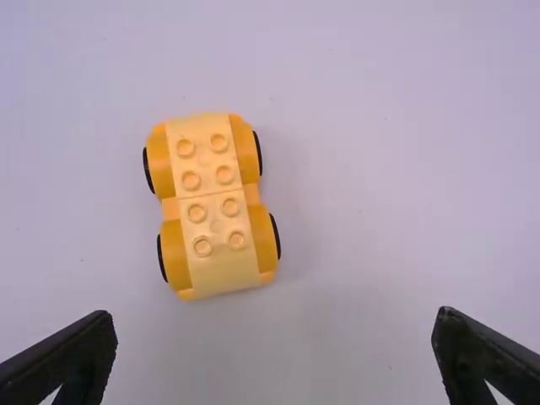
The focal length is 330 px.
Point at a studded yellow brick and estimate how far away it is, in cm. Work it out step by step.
Location: (218, 240)
Edges: (195, 116), (226, 292)
Size in the image = √((226 − 195)² + (292 − 116)²) = 179 px
Physical size ≈ 8.9 cm
Depth = focal length × physical size / size in the image = 330 × 8.9 / 179 = 16.4 cm
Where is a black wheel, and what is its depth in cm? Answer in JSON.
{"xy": [145, 156], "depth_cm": 16.8}
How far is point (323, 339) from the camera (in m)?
0.189
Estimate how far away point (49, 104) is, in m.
0.192
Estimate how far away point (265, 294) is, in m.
0.190
